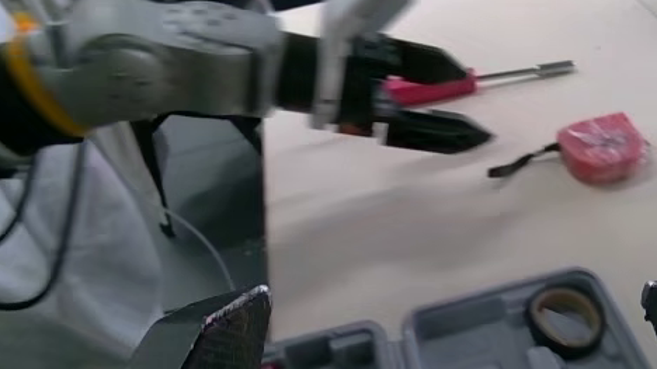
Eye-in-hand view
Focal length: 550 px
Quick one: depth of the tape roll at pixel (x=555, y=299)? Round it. 13 inches
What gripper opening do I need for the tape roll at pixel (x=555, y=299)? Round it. 2 inches
